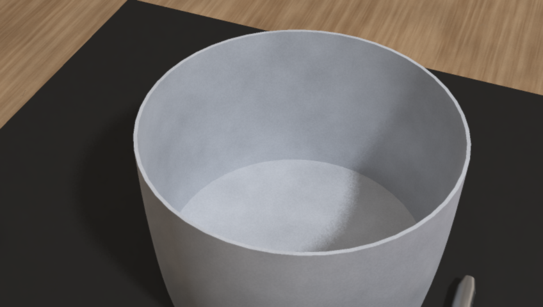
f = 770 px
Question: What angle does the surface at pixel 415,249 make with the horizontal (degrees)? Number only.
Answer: 89

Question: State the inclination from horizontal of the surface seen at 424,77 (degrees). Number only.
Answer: 90

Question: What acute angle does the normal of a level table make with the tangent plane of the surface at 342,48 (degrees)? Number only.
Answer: 0

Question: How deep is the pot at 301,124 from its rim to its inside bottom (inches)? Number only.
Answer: 3

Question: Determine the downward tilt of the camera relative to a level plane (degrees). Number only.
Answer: 44

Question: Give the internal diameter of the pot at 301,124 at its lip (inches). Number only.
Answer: 6

